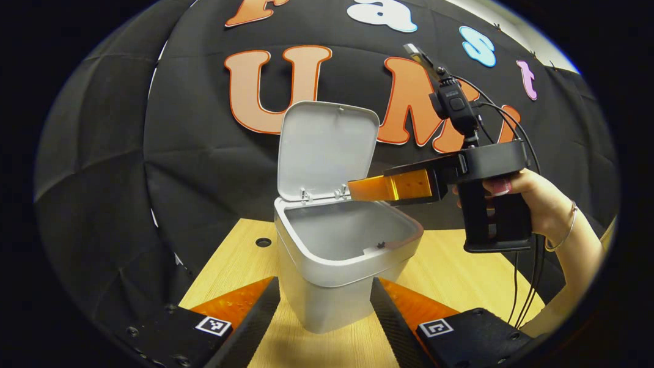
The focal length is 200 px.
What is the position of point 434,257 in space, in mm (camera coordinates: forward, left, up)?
(641, -426, -320)

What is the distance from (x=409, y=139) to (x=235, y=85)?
57.1 centimetres

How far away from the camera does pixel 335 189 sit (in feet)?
1.40

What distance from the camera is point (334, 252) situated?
524 mm

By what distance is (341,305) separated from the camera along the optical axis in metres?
0.27

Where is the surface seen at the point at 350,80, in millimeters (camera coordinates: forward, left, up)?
(484, -66, 333)

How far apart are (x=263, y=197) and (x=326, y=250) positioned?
34.0 cm

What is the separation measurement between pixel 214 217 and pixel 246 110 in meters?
0.49

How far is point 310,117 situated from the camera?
31.4cm

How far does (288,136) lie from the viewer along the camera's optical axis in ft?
1.03

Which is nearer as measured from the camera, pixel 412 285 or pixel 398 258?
pixel 398 258

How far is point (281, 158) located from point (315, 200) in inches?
5.16

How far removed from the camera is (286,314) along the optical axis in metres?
0.38

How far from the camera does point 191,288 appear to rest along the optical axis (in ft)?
1.24

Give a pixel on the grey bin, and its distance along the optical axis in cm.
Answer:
(331,274), 21.1 cm

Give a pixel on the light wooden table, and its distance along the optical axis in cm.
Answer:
(472, 274), 51.8 cm

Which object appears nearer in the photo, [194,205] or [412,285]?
[412,285]

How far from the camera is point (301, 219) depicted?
41.9 cm
